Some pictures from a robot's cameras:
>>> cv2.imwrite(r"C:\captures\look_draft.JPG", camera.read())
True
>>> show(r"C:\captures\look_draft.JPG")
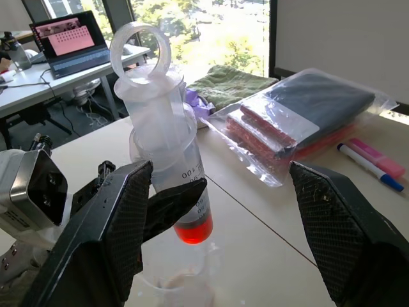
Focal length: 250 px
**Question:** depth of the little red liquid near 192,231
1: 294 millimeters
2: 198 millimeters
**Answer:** 2

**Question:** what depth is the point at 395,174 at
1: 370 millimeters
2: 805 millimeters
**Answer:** 1

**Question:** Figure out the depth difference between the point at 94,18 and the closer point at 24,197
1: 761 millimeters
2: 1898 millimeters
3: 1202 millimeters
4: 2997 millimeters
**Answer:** 3

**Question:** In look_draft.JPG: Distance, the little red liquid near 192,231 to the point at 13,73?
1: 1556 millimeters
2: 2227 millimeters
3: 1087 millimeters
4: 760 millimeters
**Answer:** 1

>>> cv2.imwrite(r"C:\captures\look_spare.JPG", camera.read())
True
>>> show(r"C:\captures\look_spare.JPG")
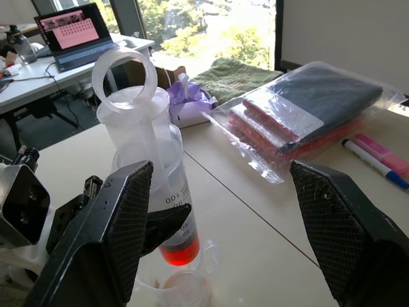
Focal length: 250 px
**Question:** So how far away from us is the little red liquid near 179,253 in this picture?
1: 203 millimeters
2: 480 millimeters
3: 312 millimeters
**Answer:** 1

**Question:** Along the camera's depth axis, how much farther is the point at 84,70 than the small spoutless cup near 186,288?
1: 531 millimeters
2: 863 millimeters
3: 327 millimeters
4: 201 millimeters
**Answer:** 2

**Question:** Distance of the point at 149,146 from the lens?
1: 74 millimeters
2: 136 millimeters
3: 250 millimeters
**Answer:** 2

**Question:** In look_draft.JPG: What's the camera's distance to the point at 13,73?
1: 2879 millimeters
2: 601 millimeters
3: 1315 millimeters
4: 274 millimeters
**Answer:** 3

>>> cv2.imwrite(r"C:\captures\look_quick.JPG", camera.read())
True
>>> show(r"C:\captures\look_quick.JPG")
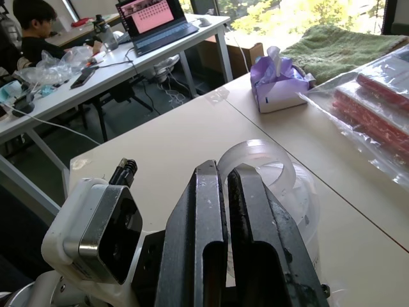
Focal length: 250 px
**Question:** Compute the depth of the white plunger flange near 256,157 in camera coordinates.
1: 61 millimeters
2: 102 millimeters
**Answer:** 2

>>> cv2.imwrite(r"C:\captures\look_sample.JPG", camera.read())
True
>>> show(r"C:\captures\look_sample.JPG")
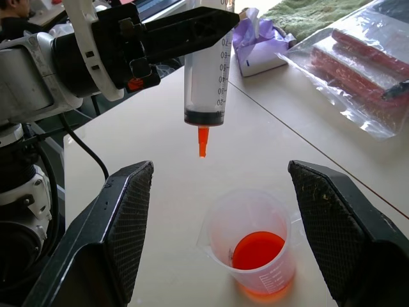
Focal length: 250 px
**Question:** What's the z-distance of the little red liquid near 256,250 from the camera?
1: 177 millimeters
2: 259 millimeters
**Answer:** 2

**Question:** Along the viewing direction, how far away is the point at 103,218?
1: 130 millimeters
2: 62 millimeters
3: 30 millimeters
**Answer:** 2

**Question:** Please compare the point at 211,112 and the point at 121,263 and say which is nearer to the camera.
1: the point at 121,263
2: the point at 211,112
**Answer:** 1

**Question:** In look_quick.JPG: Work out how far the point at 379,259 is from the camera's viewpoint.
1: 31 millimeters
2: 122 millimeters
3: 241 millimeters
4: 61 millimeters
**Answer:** 3

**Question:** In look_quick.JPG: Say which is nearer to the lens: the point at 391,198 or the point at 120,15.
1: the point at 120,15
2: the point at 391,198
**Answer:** 2

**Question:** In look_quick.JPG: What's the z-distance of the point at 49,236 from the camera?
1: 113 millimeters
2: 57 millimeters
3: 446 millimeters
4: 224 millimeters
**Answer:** 1

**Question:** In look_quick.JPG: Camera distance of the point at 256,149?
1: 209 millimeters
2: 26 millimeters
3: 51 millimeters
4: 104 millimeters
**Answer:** 4

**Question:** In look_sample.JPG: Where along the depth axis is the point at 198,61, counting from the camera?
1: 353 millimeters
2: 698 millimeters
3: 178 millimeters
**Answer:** 3

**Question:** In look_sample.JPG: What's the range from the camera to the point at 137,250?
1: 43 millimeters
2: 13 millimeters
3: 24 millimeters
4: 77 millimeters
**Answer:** 4

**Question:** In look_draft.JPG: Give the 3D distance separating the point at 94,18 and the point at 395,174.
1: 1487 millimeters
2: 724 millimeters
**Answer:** 1

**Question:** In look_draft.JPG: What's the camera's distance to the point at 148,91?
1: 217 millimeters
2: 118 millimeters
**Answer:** 2

